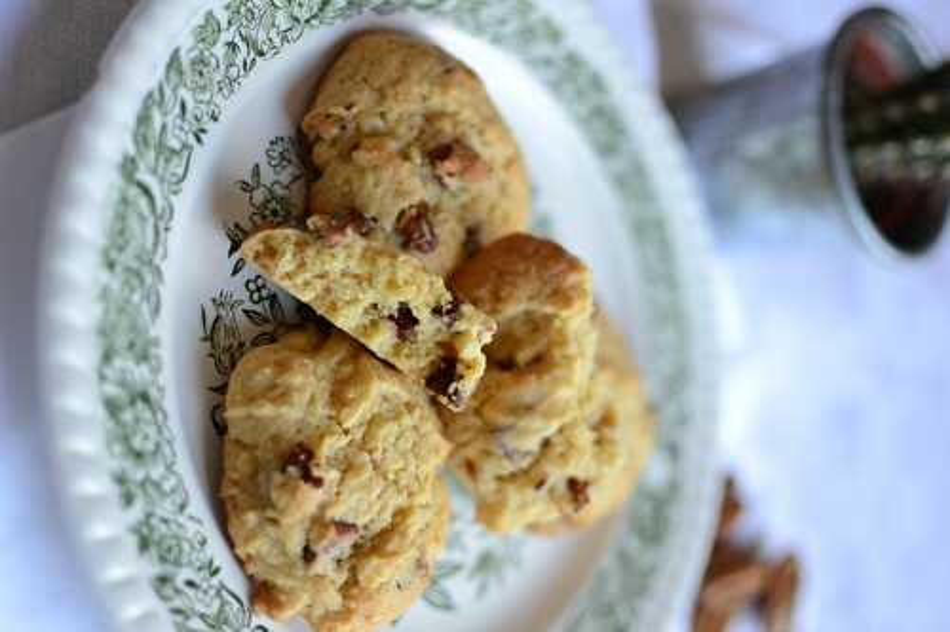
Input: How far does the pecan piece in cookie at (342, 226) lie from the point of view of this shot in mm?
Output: Estimated at 314 mm.
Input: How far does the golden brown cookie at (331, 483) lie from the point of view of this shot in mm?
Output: Estimated at 310 mm.
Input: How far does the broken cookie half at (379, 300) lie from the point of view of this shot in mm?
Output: Estimated at 310 mm.
